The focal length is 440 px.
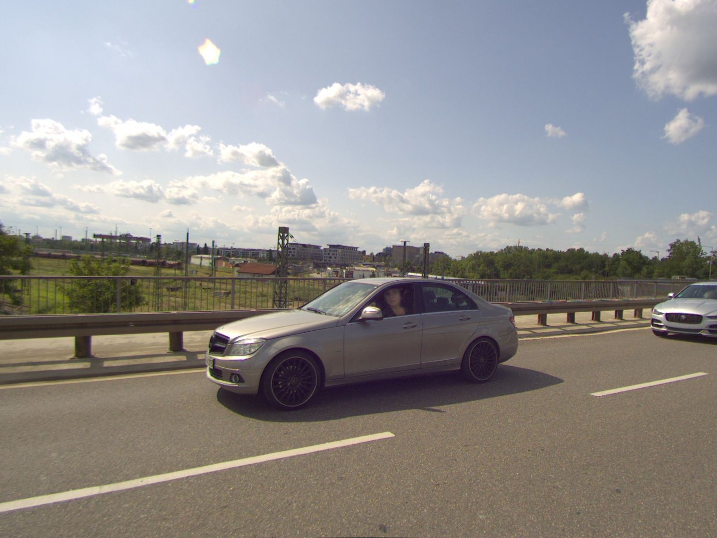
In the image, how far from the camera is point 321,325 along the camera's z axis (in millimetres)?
5094

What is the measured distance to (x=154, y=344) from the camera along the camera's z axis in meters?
7.71

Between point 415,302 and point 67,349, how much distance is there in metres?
5.55

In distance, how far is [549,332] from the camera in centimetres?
1063

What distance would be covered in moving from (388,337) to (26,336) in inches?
203

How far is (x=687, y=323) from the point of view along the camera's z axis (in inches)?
423

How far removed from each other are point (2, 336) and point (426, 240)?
1271 inches

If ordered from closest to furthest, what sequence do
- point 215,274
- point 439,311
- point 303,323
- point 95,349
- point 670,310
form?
point 303,323
point 439,311
point 95,349
point 215,274
point 670,310

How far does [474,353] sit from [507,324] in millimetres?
729

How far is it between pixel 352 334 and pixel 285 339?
2.54 feet

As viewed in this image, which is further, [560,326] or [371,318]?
[560,326]

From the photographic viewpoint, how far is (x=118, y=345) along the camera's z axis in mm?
7436

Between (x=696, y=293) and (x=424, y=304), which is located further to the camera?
(x=696, y=293)

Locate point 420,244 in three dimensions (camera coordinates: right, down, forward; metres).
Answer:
(5.17, -1.94, 36.42)

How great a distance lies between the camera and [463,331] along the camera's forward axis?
19.5 ft

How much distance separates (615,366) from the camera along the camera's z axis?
7.06 metres

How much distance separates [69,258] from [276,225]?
1003 centimetres

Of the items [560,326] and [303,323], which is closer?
[303,323]

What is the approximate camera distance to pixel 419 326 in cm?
560

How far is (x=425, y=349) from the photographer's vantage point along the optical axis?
568 centimetres

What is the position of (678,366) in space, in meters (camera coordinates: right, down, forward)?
(5.25, 1.54, 7.10)

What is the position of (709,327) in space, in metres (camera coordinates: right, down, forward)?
(8.17, 1.31, 10.07)

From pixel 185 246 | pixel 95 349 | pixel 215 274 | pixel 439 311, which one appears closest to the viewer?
pixel 439 311
